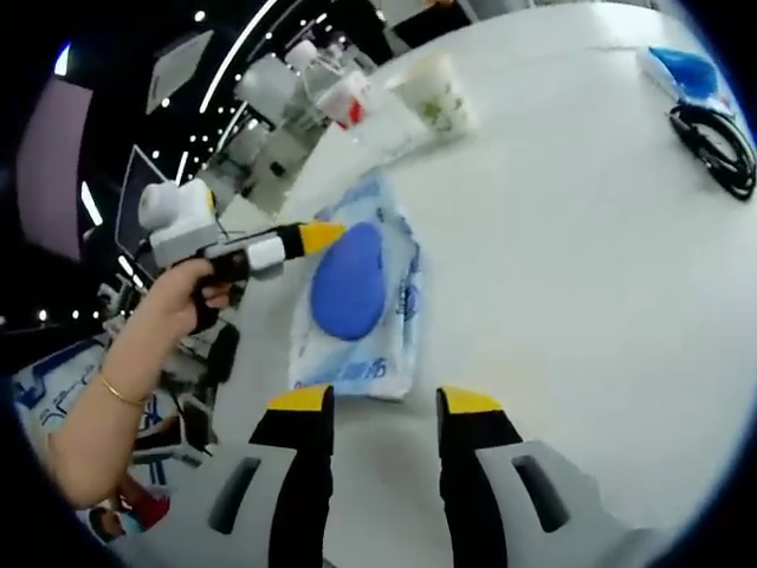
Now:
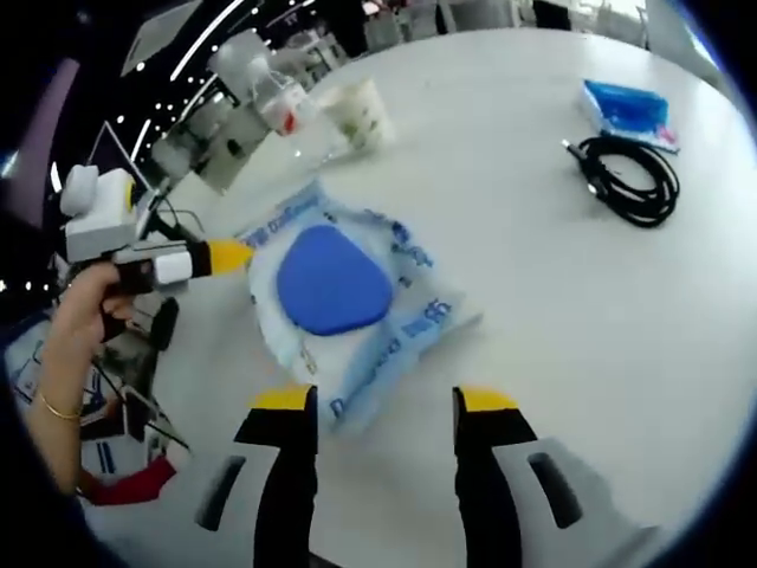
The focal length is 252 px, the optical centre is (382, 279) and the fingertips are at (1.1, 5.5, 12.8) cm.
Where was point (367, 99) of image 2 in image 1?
[448, 74]
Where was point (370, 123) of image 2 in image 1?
[455, 102]
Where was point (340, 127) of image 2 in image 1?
[417, 110]
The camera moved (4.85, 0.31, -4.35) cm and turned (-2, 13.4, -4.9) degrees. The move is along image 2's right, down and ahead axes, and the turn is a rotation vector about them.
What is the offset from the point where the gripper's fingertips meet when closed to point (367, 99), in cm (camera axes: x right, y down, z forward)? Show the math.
Match in image 1: (448, 74)
Lens distortion: too large to triangulate
Depth ≈ 20.8 cm
Right of the camera ≈ -1.6 cm
Down from the camera ≈ -18.3 cm
Offset = (right, down, depth) − fingertips = (-1.6, -18.3, 20.8) − (1.1, 5.5, 12.8) = (-2.7, -23.8, 8.0) cm
If I closed now, would that point be between the fingertips? no
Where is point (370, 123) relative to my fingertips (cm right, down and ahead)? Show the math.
Match in image 1: (455, 102)
Lens distortion: too large to triangulate
Depth ≈ 22.9 cm
Right of the camera ≈ -1.3 cm
Down from the camera ≈ -16.5 cm
Offset = (right, down, depth) − fingertips = (-1.3, -16.5, 22.9) − (1.1, 5.5, 12.8) = (-2.4, -22.0, 10.1) cm
If I closed now, would that point be between the fingertips? no
